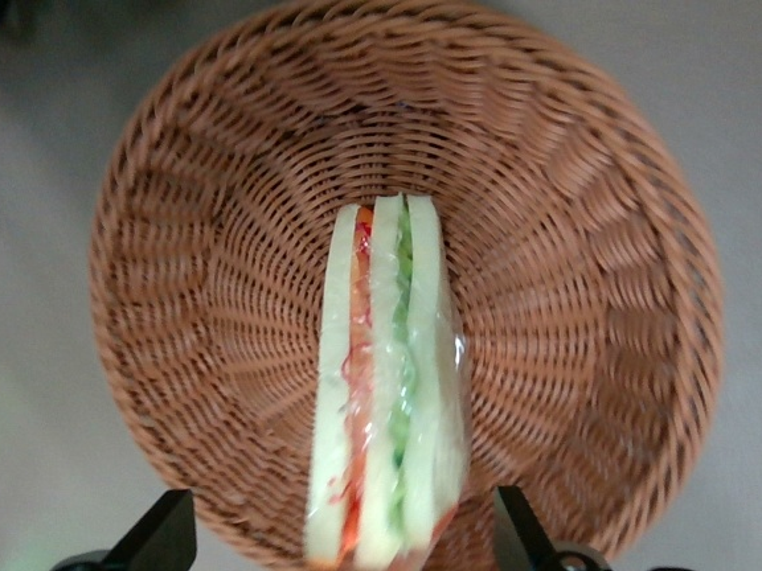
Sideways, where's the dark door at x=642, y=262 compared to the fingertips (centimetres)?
Dark door not visible.

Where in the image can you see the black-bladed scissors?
Can't see any black-bladed scissors.

Where in the image do you see the basket, and how far from the camera (in centimetres)?
x=581, y=265, 23.8 cm

Give me the in-plane correction for aiming the gripper at the sandwich at x=384, y=398. [centimetres]
Right 0.2 cm, up 2.1 cm.

